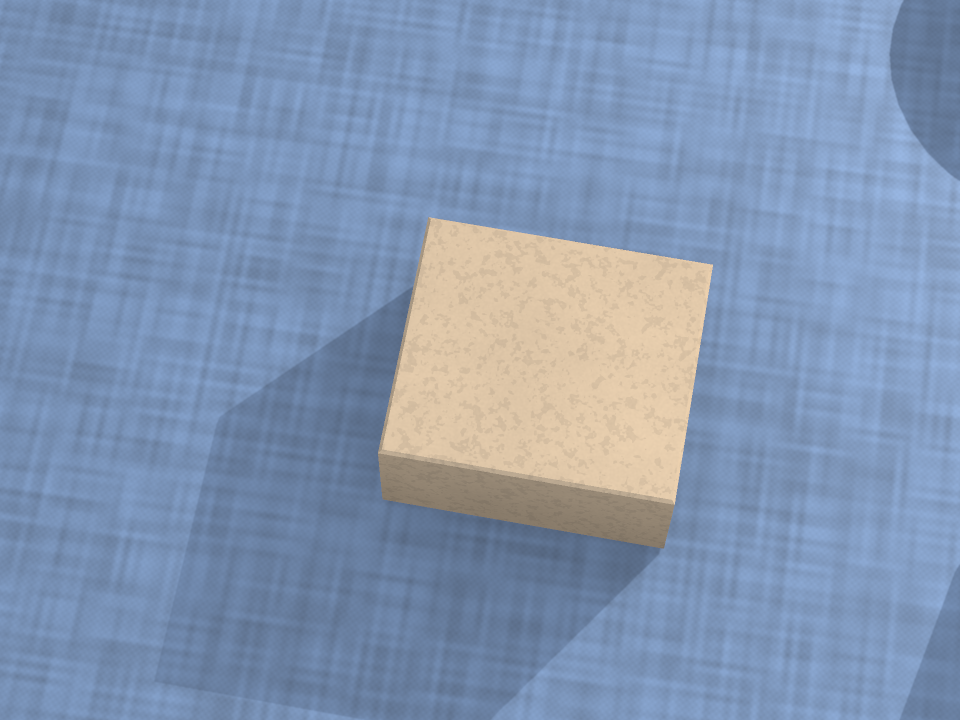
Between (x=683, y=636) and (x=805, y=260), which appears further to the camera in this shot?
(x=805, y=260)

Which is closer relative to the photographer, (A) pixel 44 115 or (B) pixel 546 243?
(B) pixel 546 243

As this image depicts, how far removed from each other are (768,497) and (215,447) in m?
0.136

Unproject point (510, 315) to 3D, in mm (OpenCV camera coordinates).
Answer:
(7, -11, 559)

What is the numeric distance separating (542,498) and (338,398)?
0.064 meters

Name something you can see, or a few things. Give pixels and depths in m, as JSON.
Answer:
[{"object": "box", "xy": [544, 382], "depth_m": 0.553}]

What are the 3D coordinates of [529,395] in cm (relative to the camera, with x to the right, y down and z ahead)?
(1.2, 0.8, 55.1)

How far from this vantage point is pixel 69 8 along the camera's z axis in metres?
0.630

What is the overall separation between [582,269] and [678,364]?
0.033m

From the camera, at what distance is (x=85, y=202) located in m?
0.608

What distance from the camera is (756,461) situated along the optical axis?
58.1cm

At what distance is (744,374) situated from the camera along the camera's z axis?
0.590 meters

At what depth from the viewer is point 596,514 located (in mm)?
558

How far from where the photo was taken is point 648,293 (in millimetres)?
562

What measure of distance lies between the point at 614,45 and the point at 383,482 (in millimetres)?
141

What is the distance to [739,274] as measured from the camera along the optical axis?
0.601 metres

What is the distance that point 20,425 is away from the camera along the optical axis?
1.916 feet
